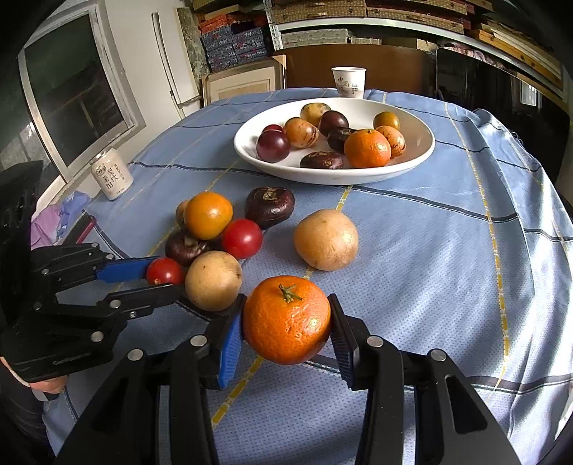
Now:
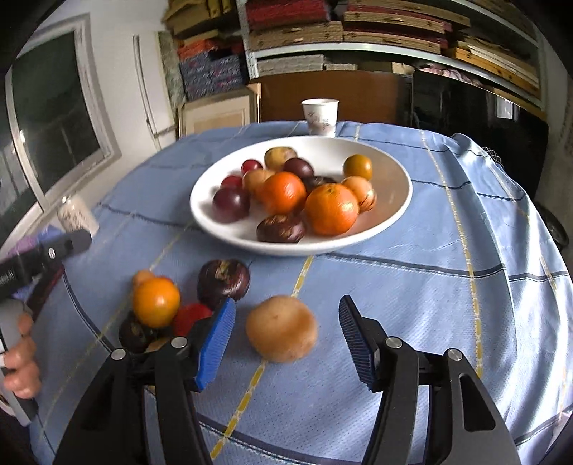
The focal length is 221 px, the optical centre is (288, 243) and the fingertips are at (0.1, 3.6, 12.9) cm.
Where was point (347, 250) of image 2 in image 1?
[380, 186]
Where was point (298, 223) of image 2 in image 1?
[338, 157]
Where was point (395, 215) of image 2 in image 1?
[421, 156]
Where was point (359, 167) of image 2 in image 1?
[389, 121]
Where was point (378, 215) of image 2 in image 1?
[406, 159]
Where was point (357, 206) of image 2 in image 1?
[390, 148]
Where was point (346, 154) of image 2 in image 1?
[376, 111]
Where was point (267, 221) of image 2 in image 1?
[310, 155]
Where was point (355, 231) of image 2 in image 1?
[389, 165]
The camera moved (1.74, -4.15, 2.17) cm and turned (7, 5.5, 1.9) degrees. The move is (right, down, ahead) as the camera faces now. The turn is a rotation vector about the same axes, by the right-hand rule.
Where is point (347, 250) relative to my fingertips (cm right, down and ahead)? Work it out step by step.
Same point in image 1: (380, 186)
Lens distortion: too large to triangulate
Depth by eye ≈ 19.8 cm
Right of the camera ≈ 5.5 cm
Down from the camera ≈ 0.6 cm
From the fingertips = (right, down, depth) − fingertips = (5.5, 0.6, 19.8) − (0.1, 3.6, 12.9) = (5.4, -3.0, 6.9) cm
Is that point where the fingertips would close? no
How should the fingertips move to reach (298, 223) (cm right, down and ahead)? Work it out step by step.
Same point in image 1: (338, 157)
Lens distortion: too large to triangulate
Depth by eye ≈ 18.1 cm
Right of the camera = (x − centre x) × depth ÷ focal length = (298 − 288) × 18.1 ÷ 221 = 0.8 cm
Down from the camera = (y − centre y) × depth ÷ focal length = (223 − 243) × 18.1 ÷ 221 = -1.6 cm
From the fingertips = (right, down, depth) − fingertips = (0.8, -1.6, 18.1) − (0.1, 3.6, 12.9) = (0.7, -5.2, 5.2) cm
Is that point where the fingertips would close? no
